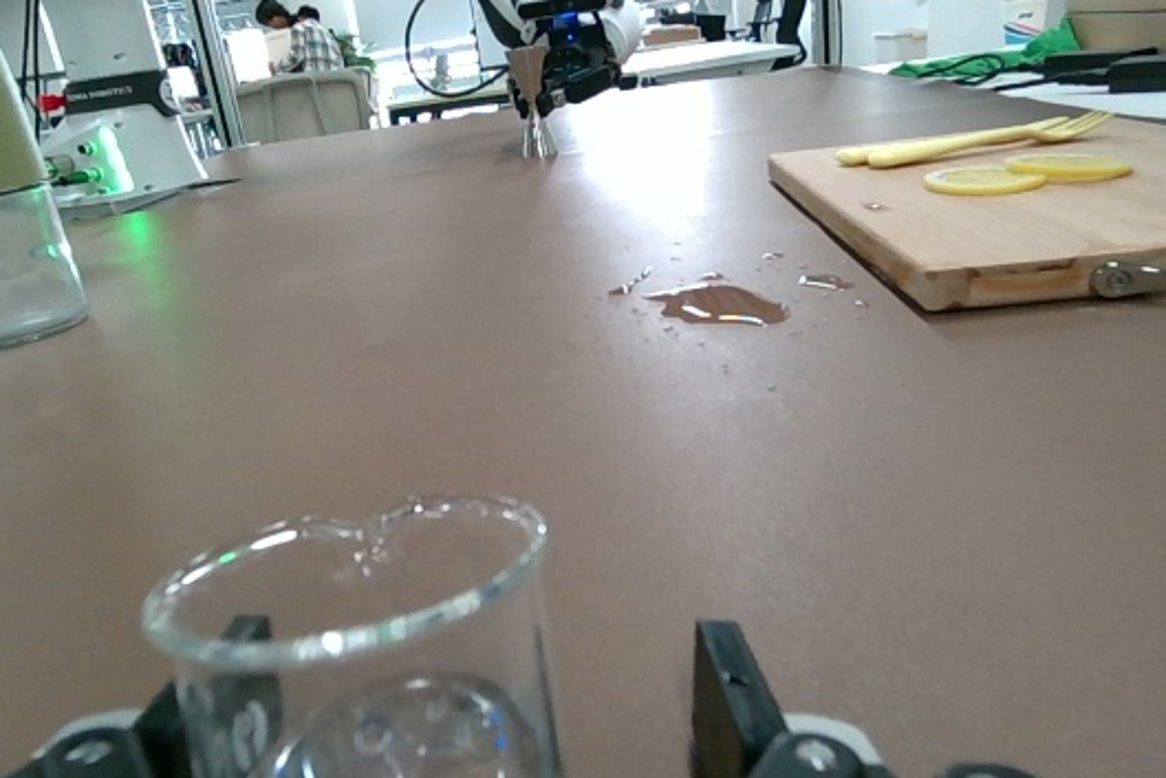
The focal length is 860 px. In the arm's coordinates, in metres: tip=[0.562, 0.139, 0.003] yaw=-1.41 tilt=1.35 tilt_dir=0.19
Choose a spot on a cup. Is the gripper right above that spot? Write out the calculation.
Cup: pixel (364, 686)
Going straight down, the gripper lands at: (487, 647)
Error right in the picture ~ -0.012 m
Error up in the picture ~ -0.035 m
Picture right, in the arm's axes = (cos(yaw), sin(yaw)) = (cos(-1.41), sin(-1.41)) = (0.160, -0.987)
Picture up, in the arm's axes = (-sin(yaw), cos(yaw)) = (0.987, 0.160)
Move = error right * picture right + error up * picture up = -0.012 * (0.160, -0.987) + (-0.035) * (0.987, 0.160) = (-0.036, 0.006) m
Target = tip + move = (0.562, 0.139) + (-0.036, 0.006) = (0.526, 0.145) m
Length of the move = sqrt((-0.036)**2 + 0.006**2) = 0.036 m
Lined up (within 0.02 m)? 0.036 >= 0.02, so no
